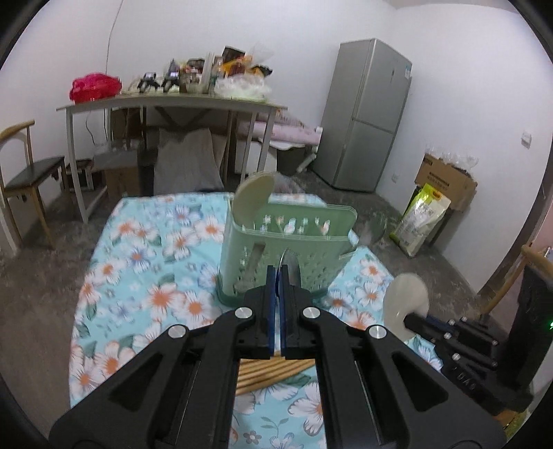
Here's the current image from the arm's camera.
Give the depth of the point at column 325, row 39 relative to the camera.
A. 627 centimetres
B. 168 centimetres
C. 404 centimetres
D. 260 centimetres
B.
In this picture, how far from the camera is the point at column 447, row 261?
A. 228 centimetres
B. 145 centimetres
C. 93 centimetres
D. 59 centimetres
B.
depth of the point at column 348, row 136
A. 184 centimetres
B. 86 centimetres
A.
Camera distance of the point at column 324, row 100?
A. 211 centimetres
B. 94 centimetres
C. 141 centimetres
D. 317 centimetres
A.
